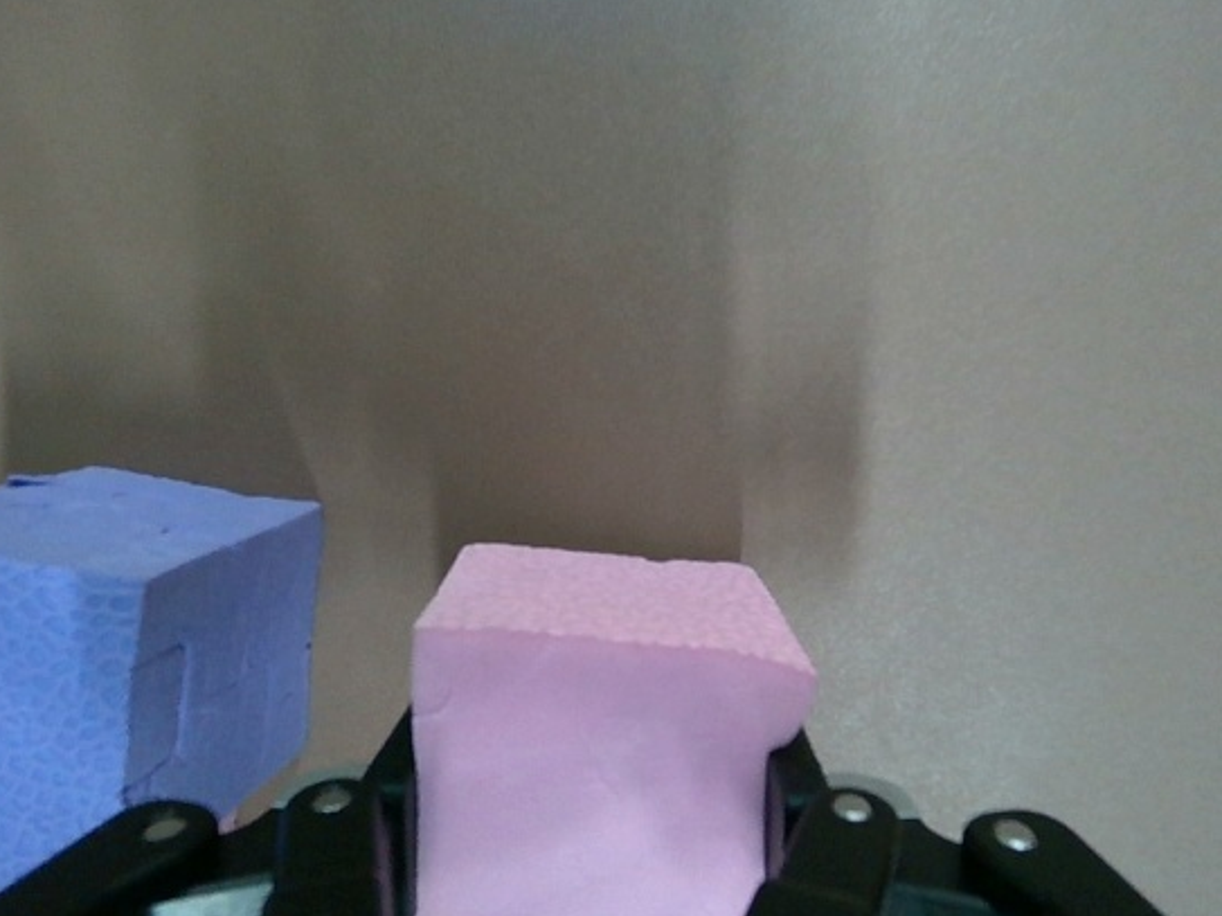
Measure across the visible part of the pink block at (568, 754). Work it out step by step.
Real size ~ 5.0 cm
Edge pixels: (417, 749), (764, 761)
Size in the image = sqrt((764 - 417)**2 + (761 - 749)**2) = 347 px
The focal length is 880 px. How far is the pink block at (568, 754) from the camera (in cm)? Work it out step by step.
Distance = focal length * real size / size in the image = 880 * 5.0 / 347 = 12.7 cm
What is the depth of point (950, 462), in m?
0.186
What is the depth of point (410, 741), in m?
0.134
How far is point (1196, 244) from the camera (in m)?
0.177
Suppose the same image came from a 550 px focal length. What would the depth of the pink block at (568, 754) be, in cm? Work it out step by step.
Distance = focal length * real size / size in the image = 550 * 5.0 / 347 = 7.9 cm
